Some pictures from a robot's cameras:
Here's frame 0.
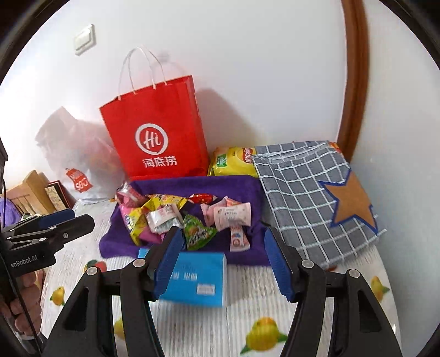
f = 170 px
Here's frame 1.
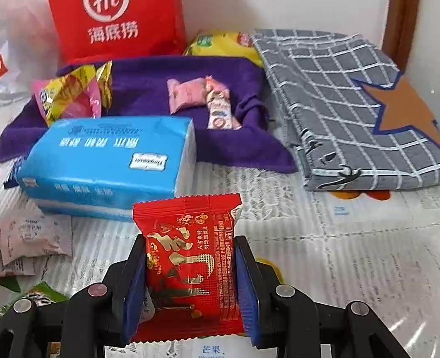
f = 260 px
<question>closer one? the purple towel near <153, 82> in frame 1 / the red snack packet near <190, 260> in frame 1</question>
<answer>The red snack packet</answer>
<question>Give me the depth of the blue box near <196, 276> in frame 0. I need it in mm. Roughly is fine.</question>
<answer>Roughly 222 millimetres</answer>
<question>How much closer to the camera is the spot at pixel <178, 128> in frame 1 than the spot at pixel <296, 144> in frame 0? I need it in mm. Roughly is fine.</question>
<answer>226 millimetres</answer>
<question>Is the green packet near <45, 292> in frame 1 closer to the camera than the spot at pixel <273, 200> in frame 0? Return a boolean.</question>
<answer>True</answer>
